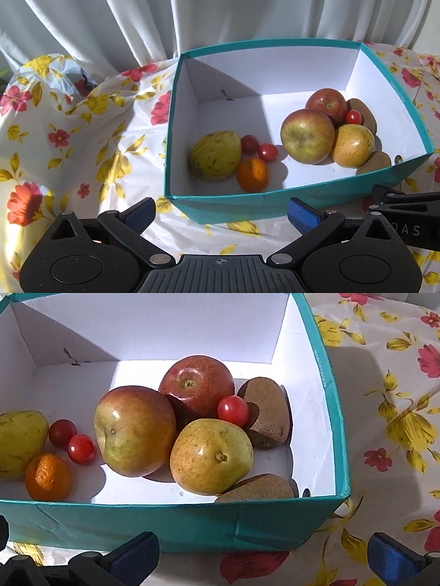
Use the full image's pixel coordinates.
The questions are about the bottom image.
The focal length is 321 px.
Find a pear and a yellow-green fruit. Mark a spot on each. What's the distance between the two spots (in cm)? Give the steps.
Pear: pixel (211, 454), depth ≈ 20.6 cm
Yellow-green fruit: pixel (12, 444), depth ≈ 19.9 cm
Difference in the image plane ≈ 16.8 cm
Depth difference = 20.6 − 19.9 = 0.7 cm
Straight-line distance = √(difference in the image plane² + depth difference²) = √(16.8² + 0.7²) = 16.8 cm
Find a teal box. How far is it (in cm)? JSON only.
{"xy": [155, 521], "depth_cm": 15.3}
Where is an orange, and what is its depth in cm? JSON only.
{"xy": [47, 476], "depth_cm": 20.7}
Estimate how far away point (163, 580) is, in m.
0.22
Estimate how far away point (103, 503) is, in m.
0.24
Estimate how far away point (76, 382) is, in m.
0.29
